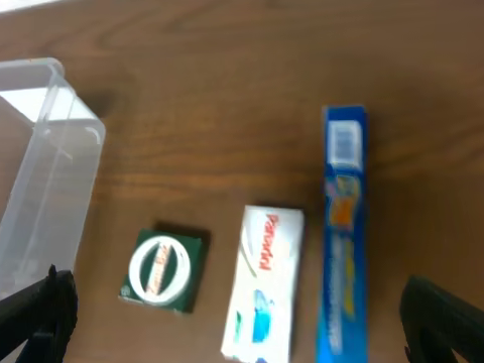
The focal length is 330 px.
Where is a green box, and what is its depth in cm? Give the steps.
Location: (165, 262)
Endpoints: (155, 306), (170, 233)
Size in the image = √((170 - 155)² + (306 - 233)²) = 75 px
Physical size ≈ 6.2 cm
Depth = focal length · physical size / size in the image = 330 · 6.2 / 75 = 27.3 cm
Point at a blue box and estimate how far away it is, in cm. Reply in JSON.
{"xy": [343, 343], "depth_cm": 16.7}
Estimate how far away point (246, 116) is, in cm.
35.7
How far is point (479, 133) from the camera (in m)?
0.300
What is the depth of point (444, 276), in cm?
26.0
